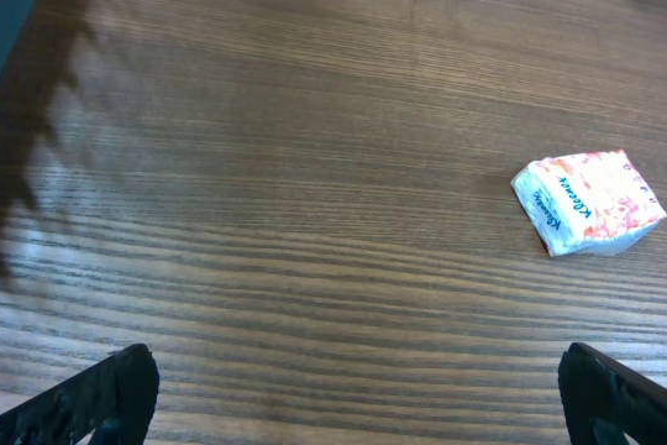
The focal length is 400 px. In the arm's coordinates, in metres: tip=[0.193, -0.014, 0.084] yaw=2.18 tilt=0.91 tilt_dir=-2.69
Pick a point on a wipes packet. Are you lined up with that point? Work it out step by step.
Wipes packet: pixel (586, 195)
Where the gripper would land if lowered straight down: (317, 386)
Gap right in the image ≈ 0.143 m
Gap up in the image ≈ 0.102 m
Image right, in the arm's axes = (cos(yaw), sin(yaw)) = (cos(2.18), sin(2.18)) = (-0.572, 0.820)
Image up, in the arm's axes = (-sin(yaw), cos(yaw)) = (-0.820, -0.572)
Move = gap right · image right + gap up · image up = 0.143 · (-0.572, 0.820) + 0.102 · (-0.820, -0.572) = (-0.165, 0.059) m
Target = tip + move = (0.193, -0.014) + (-0.165, 0.059) = (0.028, 0.045) m
Distance to move = √((-0.165)² + 0.059²) = 0.175 m
Lined up (within 0.02 m)? 0.175 ≥ 0.02, so no
